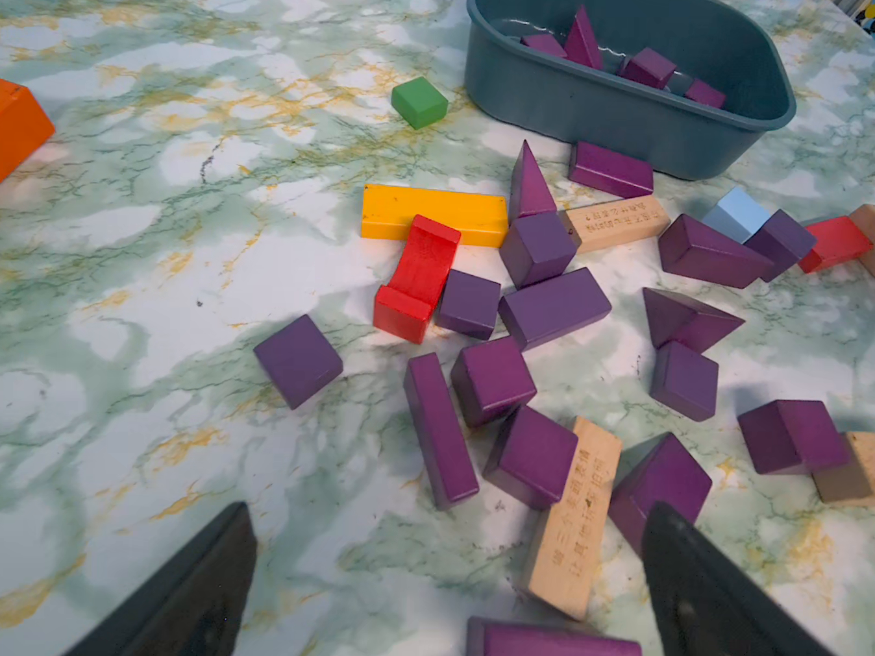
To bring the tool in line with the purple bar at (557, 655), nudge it right.
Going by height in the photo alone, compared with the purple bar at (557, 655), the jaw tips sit higher.
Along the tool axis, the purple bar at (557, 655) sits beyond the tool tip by 2.0 centimetres.
